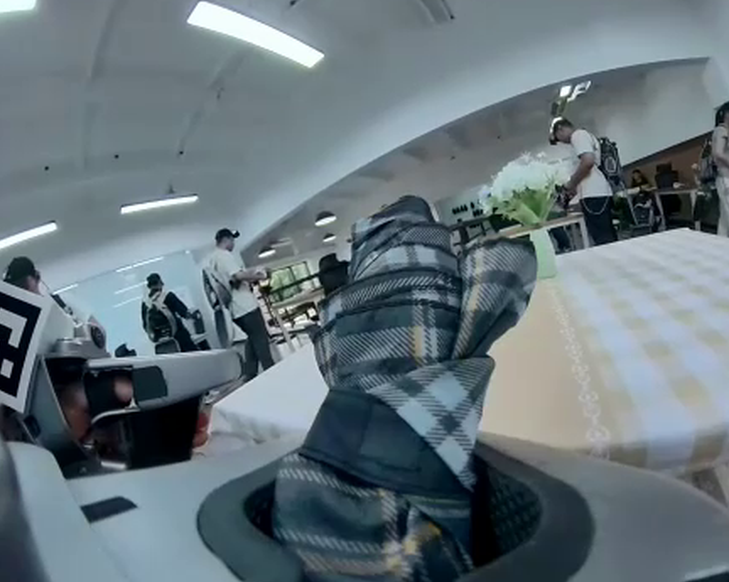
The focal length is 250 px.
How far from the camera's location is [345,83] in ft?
10.027

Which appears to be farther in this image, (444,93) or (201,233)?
(201,233)

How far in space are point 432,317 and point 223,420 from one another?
2.004ft

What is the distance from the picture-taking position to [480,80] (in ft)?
7.446

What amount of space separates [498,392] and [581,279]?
0.430 metres

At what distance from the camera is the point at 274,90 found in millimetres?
3040

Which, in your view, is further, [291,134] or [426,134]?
[291,134]

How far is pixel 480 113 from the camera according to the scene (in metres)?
2.492

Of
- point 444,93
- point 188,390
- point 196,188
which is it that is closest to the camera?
point 188,390

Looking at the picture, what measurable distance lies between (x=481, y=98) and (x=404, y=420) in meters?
3.436

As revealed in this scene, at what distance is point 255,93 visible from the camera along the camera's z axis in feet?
9.820

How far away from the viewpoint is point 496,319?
0.273ft

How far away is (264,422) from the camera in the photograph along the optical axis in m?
0.397

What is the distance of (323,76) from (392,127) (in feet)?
4.327

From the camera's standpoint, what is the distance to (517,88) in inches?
82.45

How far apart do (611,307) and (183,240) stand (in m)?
5.701

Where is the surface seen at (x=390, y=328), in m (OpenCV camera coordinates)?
(0.009, 0.013, 0.090)

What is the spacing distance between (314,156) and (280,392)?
3.976 meters

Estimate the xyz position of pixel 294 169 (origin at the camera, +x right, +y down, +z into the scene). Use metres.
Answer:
(-1.169, -1.990, 3.959)

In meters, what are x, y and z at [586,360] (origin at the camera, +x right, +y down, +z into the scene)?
(0.266, 0.083, 0.236)

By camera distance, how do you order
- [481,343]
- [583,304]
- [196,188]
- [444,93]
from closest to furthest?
1. [481,343]
2. [583,304]
3. [444,93]
4. [196,188]

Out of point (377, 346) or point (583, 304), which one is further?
point (583, 304)

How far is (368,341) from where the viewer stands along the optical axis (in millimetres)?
91
